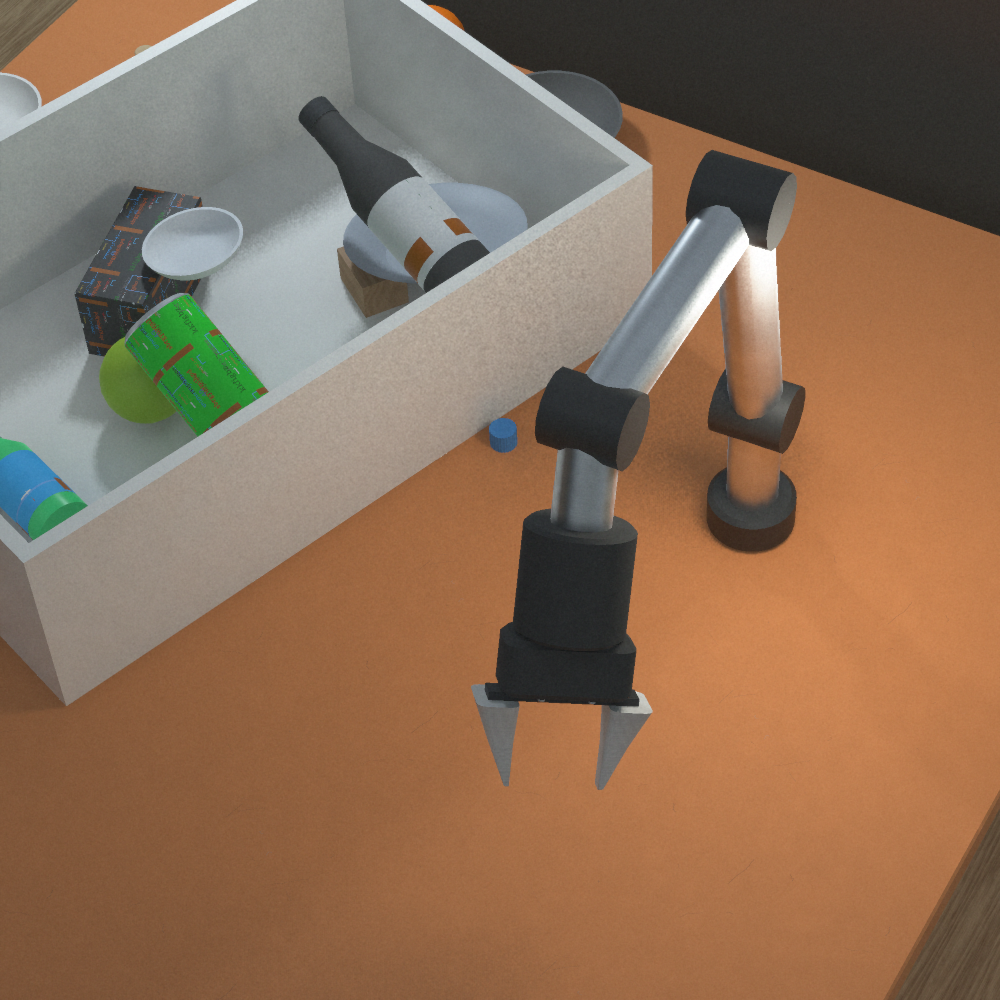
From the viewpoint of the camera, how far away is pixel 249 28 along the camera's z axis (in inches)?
83.93

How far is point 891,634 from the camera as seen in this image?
1862 mm

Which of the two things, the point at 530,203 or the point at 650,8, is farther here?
the point at 650,8

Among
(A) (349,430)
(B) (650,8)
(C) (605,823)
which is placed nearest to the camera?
(C) (605,823)

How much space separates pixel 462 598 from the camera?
1.902 m

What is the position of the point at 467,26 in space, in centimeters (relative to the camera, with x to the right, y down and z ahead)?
(-3.3, -48.1, 250.7)

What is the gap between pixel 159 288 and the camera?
2045 mm

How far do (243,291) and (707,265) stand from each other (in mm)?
644

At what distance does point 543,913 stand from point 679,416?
479 millimetres

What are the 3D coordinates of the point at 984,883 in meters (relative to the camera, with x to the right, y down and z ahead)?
(0.485, 0.384, 2.469)

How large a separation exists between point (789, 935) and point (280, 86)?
92.5 cm

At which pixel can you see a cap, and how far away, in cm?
(503, 435), 198.7 cm

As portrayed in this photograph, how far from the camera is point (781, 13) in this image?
2272 mm

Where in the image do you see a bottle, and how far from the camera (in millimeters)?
[394,200], 1980 millimeters

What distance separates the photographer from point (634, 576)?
1.909m

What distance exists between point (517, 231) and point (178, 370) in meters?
0.330

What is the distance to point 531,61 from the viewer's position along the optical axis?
2.493m

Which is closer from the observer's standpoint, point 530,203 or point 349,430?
point 349,430

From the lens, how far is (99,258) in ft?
6.741
